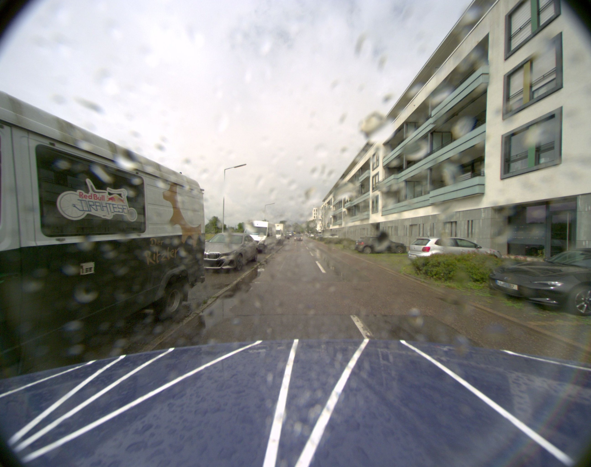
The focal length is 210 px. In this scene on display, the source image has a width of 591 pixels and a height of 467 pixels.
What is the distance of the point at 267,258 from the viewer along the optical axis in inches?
531

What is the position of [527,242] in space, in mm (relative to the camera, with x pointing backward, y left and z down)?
(-11998, -13318, 354)

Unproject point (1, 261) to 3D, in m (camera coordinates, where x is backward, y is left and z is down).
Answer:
(-1.51, 2.15, 0.19)

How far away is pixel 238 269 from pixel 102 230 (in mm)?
6076

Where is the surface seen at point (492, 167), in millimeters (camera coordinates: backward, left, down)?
(-13002, -12242, -4294)

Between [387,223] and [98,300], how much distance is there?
29.9 metres

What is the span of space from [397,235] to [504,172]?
13.8 m

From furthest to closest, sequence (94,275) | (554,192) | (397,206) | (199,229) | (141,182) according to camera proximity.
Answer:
(397,206)
(554,192)
(199,229)
(141,182)
(94,275)

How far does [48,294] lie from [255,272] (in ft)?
24.3

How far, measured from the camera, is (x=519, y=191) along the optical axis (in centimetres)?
1140

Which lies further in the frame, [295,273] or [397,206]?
[397,206]

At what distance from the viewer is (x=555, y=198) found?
979 cm

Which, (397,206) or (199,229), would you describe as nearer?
(199,229)

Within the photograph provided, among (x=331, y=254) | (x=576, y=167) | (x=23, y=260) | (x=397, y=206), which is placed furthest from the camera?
(x=397, y=206)

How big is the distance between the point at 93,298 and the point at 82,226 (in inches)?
30.1

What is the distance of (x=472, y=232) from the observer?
14477 mm

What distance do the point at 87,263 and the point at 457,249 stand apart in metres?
11.7

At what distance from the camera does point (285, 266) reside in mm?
10353

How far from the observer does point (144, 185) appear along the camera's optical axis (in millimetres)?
3000

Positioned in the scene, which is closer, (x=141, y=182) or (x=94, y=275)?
(x=94, y=275)

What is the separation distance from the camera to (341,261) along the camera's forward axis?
39.6 ft

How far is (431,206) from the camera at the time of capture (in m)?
18.9

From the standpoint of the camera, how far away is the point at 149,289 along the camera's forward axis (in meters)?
3.08
